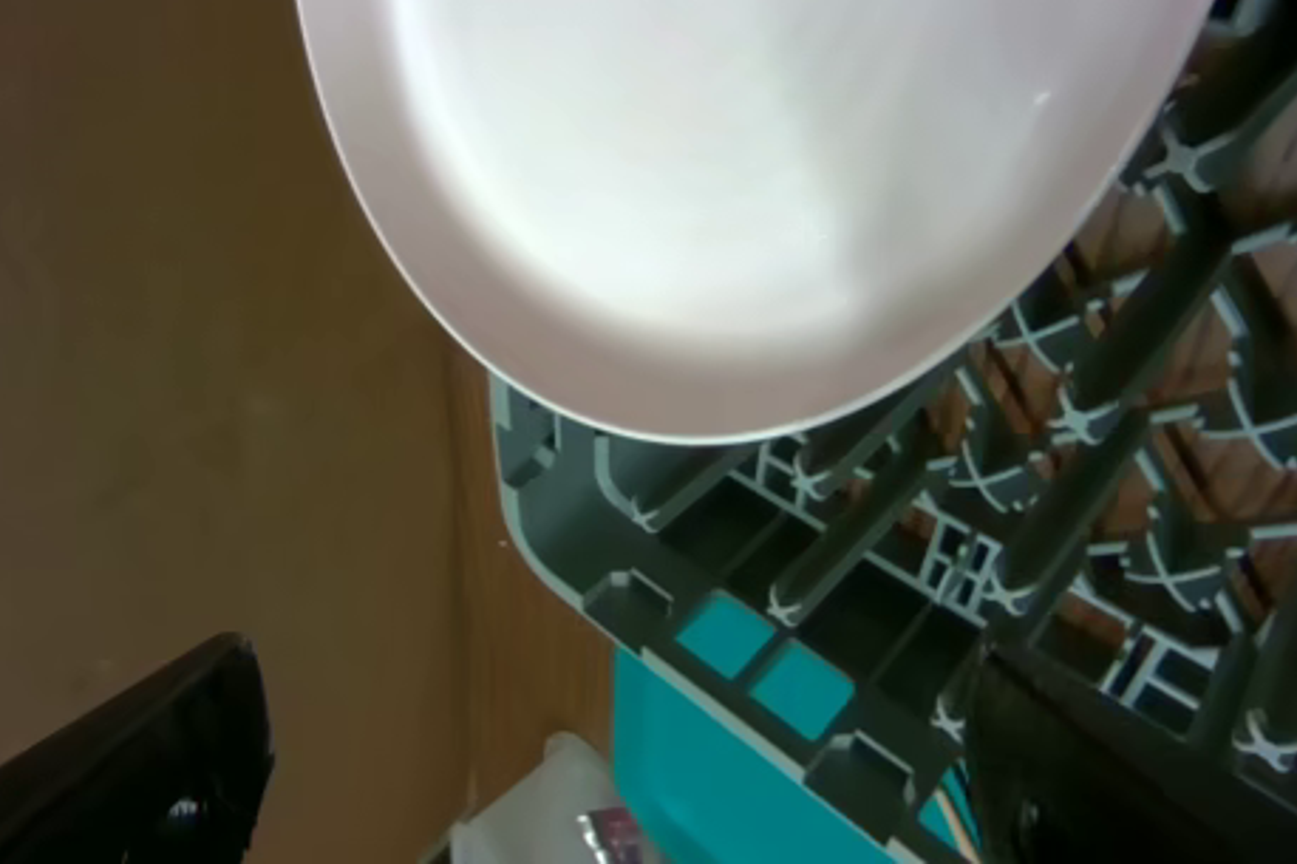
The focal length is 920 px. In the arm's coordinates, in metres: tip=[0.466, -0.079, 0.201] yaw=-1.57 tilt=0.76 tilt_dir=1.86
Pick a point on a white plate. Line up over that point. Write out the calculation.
White plate: pixel (743, 83)
Going straight down, the gripper lands at: (908, 403)
Offset right in the picture: about -0.055 m
Offset up in the picture: about 0.025 m
Picture right, in the arm's axes = (cos(yaw), sin(yaw)) = (cos(-1.57), sin(-1.57)) = (0.001, -1.000)
Picture up, in the arm's axes = (-sin(yaw), cos(yaw)) = (1.000, 0.001)
Move = offset right * picture right + offset up * picture up = -0.055 * (0.001, -1.000) + 0.025 * (1.000, 0.001) = (0.025, 0.055) m
New position = tip + move = (0.466, -0.079) + (0.025, 0.055) = (0.491, -0.024) m
Distance to move = sqrt(0.025^2 + 0.055^2) = 0.060 m
Lined up before moving (within 0.02 m)? 0.060 >= 0.02, so no
